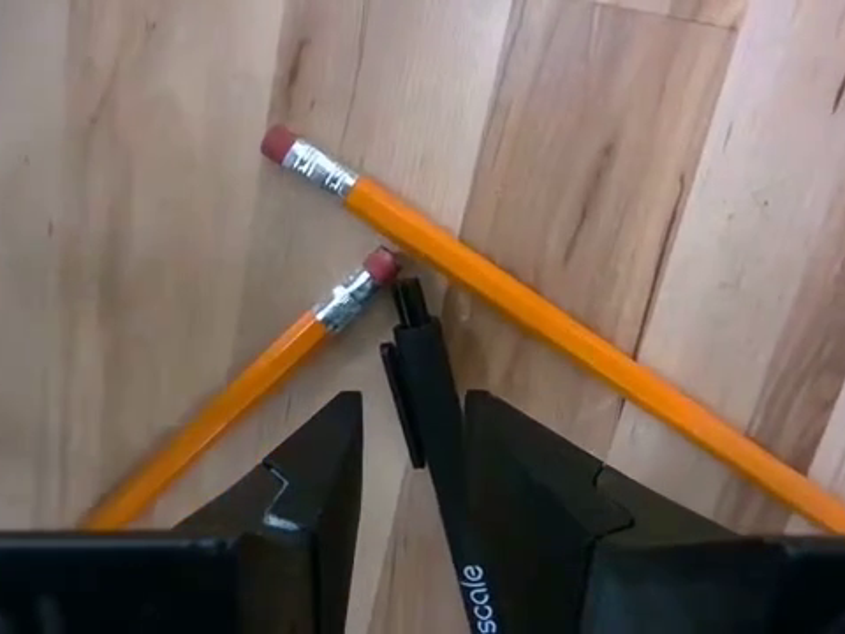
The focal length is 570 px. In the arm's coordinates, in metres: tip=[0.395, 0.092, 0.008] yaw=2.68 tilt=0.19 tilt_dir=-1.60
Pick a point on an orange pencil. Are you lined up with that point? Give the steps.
Orange pencil: at (374, 203)
Spot straight below the gripper: (424, 402)
Gap right in the picture ~ -0.011 m
Gap up in the picture ~ 0.042 m
Picture right, in the arm's axes = (cos(yaw), sin(yaw)) = (cos(2.68), sin(2.68)) = (-0.895, 0.445)
Picture up, in the arm's axes = (-sin(yaw), cos(yaw)) = (-0.445, -0.895)
Move = gap right * picture right + gap up * picture up = -0.011 * (-0.895, 0.445) + 0.042 * (-0.445, -0.895) = (-0.009, -0.042) m
Goal = tip + move = (0.395, 0.092) + (-0.009, -0.042) = (0.386, 0.050) m
Distance to move = sqrt((-0.009)**2 + (-0.042)**2) = 0.043 m
Lined up (within 0.02 m)? 0.043 >= 0.02, so no
